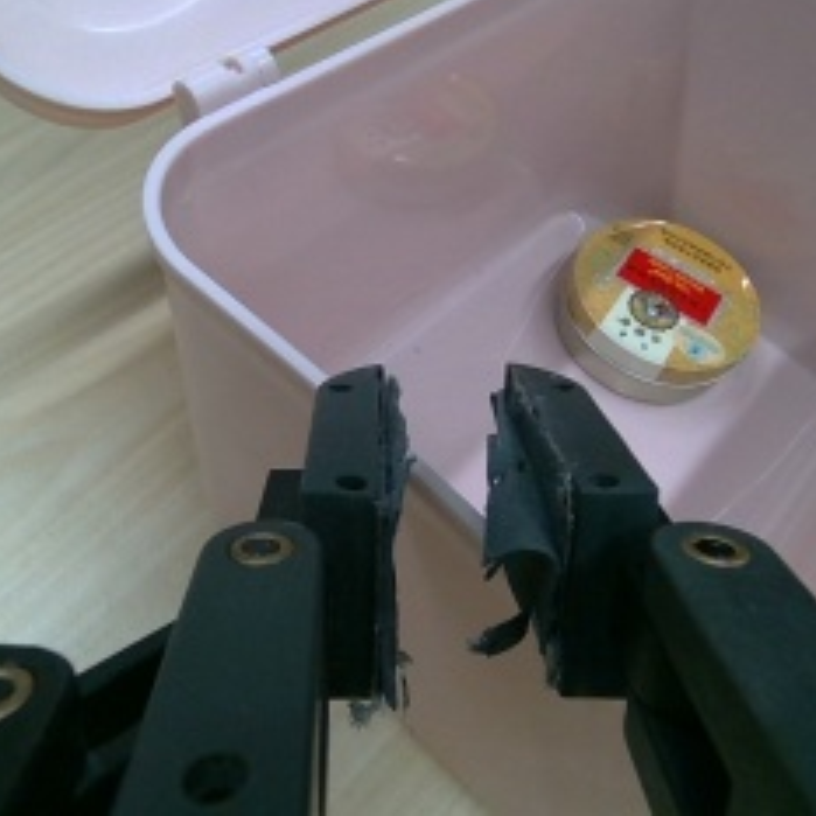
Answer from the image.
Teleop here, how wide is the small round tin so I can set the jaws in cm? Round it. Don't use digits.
seven centimetres
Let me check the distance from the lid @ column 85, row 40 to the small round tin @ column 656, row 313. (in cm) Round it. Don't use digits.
twenty centimetres
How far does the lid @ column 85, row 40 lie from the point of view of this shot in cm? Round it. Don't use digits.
twenty-one centimetres
